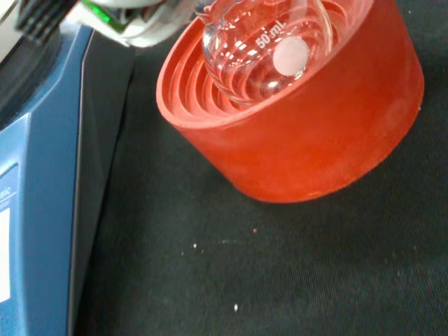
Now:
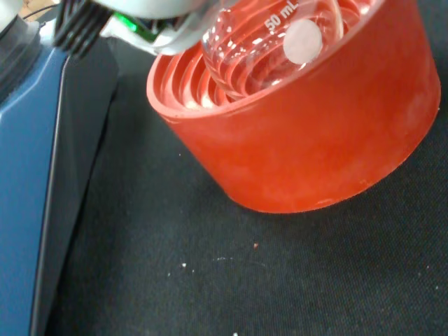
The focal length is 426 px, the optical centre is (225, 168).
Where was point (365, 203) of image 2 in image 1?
[347, 196]
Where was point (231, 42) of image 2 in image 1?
[228, 52]
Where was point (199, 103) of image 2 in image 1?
[204, 106]
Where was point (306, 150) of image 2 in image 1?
[294, 153]
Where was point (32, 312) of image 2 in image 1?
[69, 285]
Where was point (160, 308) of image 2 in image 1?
[175, 282]
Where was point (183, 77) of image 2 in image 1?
[190, 78]
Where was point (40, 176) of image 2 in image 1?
[69, 166]
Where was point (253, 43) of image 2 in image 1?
[248, 54]
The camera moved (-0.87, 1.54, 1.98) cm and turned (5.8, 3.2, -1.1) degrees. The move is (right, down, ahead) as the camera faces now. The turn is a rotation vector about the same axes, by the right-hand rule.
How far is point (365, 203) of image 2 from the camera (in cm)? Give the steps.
Match in image 1: (347, 196)
Lens distortion: small
With the camera's turn undone = (347, 196) rotated by (-5.8, -3.2, 1.1) degrees = (322, 241)
Disparity in x = 322 - 365 = -43 px
Pixels from centre = 322 - 225 = 97 px
Depth = (focal length × move right - pixels from centre × move ahead) / disparity = (426 × (-0.87) - 97 × 1.98) / (-43) = (-370.62 - 192.06) / (-43) = -562.68 / (-43) = 13.1 cm
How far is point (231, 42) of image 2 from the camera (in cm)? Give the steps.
Match in image 1: (228, 52)
Lens distortion: small
With the camera's turn undone = (228, 52) rotated by (-5.8, -3.2, 1.1) degrees = (206, 97)
Disparity in y = 97 - 42 = 55 px
Pixels from centre = 97 - 168 = -71 px
Depth = (focal length × move down - pixels from centre × move ahead) / disparity = (426 × 1.54 - (-71) × 1.98) / 55 = (656.04 - (-140.58)) / 55 = 796.62 / 55 = 14.5 cm
